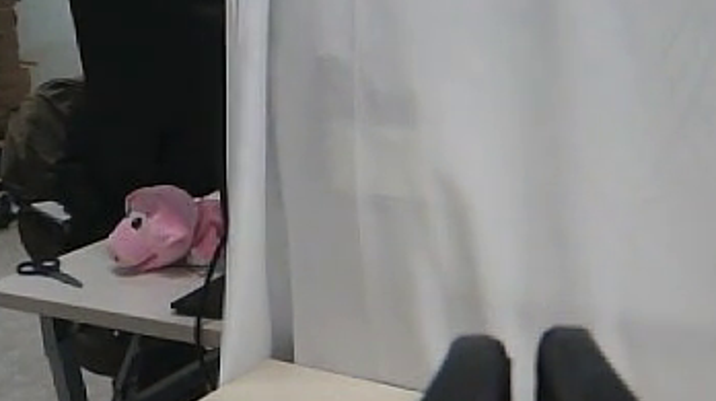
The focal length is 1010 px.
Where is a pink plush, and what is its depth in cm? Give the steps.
Pixel: (157, 229)
Edge pixels: (164, 186), (164, 268)
Size in the image = 268 - 186 = 82 px
Real size: about 13.2 cm
Depth = focal length * real size / size in the image = 1010 * 13.2 / 82 = 162.6 cm
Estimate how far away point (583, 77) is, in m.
0.885
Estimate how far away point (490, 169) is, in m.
0.951
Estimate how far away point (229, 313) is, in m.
1.104
